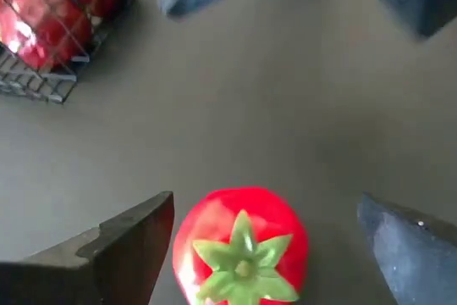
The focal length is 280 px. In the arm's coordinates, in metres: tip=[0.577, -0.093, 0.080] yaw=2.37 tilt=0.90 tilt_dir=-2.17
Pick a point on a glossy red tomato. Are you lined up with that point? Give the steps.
Glossy red tomato: pixel (240, 259)
Spot straight below the gripper: (271, 212)
Offset right in the picture ≈ -0.013 m
Offset up in the picture ≈ -0.020 m
Picture right, in the arm's axes = (cos(yaw), sin(yaw)) = (cos(2.37), sin(2.37)) = (-0.717, 0.697)
Picture up, in the arm's axes = (-sin(yaw), cos(yaw)) = (-0.697, -0.717)
Move = offset right * picture right + offset up * picture up = -0.013 * (-0.717, 0.697) + (-0.020) * (-0.697, -0.717) = (0.023, 0.005) m
New position = tip + move = (0.577, -0.093) + (0.023, 0.005) = (0.600, -0.088) m
Distance to move = sqrt(0.023^2 + 0.005^2) = 0.024 m
Lined up (within 0.02 m)? 0.024 >= 0.02, so no
